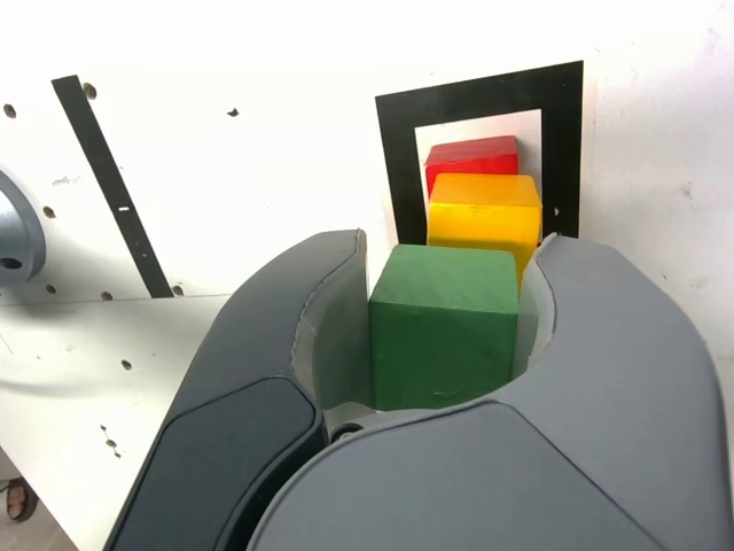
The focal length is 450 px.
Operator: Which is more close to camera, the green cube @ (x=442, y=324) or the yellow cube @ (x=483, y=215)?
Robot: The green cube
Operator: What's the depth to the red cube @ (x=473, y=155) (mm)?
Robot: Approx. 198 mm
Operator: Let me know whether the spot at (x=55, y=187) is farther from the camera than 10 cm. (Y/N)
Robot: Y
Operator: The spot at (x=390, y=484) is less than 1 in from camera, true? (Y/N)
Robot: N
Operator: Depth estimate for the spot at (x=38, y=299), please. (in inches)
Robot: Approx. 14.0 in
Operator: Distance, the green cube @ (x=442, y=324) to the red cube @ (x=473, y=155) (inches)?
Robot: Approx. 4.2 in
